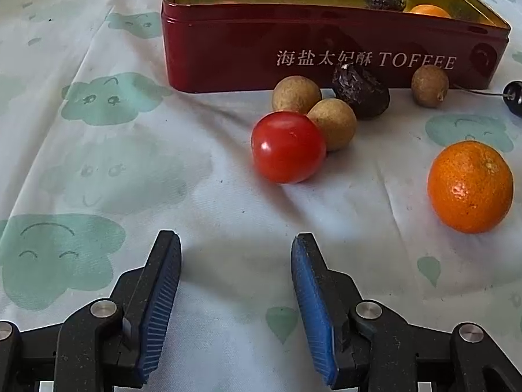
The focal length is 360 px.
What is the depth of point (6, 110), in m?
0.182
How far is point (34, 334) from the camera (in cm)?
6.9
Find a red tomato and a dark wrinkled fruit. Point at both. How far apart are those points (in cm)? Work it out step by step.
Red tomato: pixel (288, 145), depth ≈ 13.7 cm
Dark wrinkled fruit: pixel (355, 85), depth ≈ 16.8 cm
Gap across the image ≈ 4.9 cm
Depth gap = 16.8 - 13.7 = 3.1 cm
Total distance = sqrt(gap across the image^2 + depth gap^2) = sqrt(4.9^2 + 3.1^2) = 5.8 cm
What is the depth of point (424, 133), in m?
0.177
